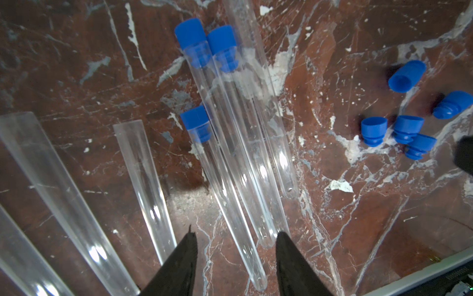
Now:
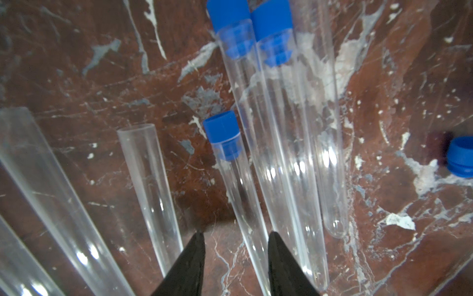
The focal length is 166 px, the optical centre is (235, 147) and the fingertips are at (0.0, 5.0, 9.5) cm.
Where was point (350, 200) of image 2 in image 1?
[300, 171]
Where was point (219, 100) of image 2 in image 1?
[190, 99]
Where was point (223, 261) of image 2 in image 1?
[204, 234]
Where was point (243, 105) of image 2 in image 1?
[208, 102]
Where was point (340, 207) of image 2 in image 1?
[292, 177]
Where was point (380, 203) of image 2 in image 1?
[323, 173]
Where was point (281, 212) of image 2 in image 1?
[247, 186]
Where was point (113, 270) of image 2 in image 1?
[109, 252]
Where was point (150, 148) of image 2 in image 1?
[139, 139]
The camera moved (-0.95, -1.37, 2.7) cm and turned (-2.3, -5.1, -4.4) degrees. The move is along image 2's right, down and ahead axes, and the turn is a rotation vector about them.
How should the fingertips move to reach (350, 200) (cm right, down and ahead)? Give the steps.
In image 1: (300, 171)
Lens distortion: small
Without the rotation = (300, 171) rotated by (2.3, 5.1, 4.4) degrees = (315, 171)
Disparity in x = 315 - 350 = -35 px
Pixels from centre = 315 - 235 = 80 px
Depth = (focal length · move right - pixels from centre · move ahead) / disparity = (166 · (-0.95) - 80 · 2.7) / (-35) = (-157.7 - 216) / (-35) = -373.7 / (-35) = 10.7 cm
Right of the camera ≈ 7.4 cm
Down from the camera ≈ 3.2 cm
From the fingertips = (right, down, depth) - fingertips = (7.4, 3.2, 10.7) - (0.0, 5.0, 9.5) = (7.4, -1.8, 1.2) cm
Is that point where the fingertips would close? no
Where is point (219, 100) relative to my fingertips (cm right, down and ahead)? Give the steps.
In image 1: (190, 99)
Lens distortion: small
Without the rotation = (190, 99) rotated by (2.3, 5.1, 4.4) degrees = (209, 90)
Disparity in x = 209 - 219 = -10 px
Pixels from centre = 209 - 235 = -26 px
Depth = (focal length · move right - pixels from centre · move ahead) / disparity = (166 · (-0.95) - (-26) · 2.7) / (-10) = (-157.7 - (-70.2)) / (-10) = -87.5 / (-10) = 8.8 cm
Right of the camera ≈ -0.9 cm
Down from the camera ≈ -2.3 cm
From the fingertips = (right, down, depth) - fingertips = (-0.9, -2.3, 8.8) - (0.0, 5.0, 9.5) = (-0.9, -7.3, -0.7) cm
Is that point where the fingertips would close? no
